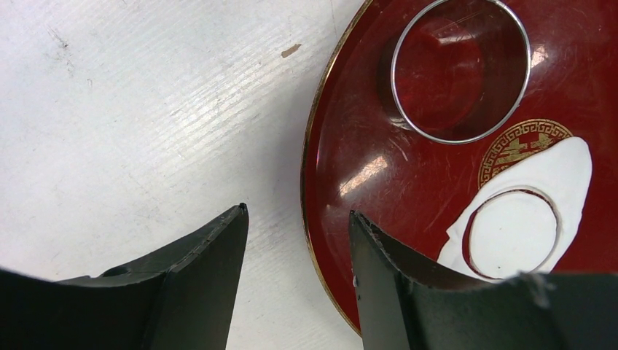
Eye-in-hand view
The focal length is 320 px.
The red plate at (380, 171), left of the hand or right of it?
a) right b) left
a)
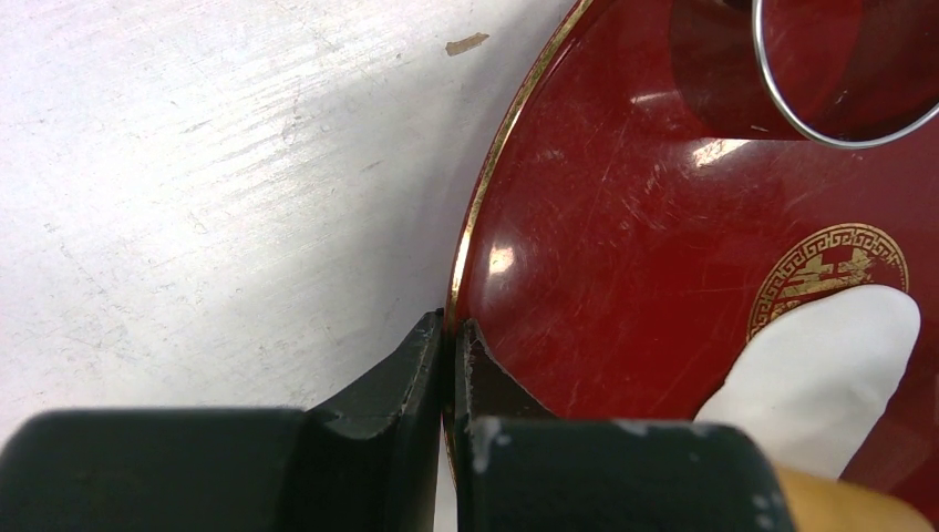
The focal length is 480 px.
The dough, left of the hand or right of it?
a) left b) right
b)
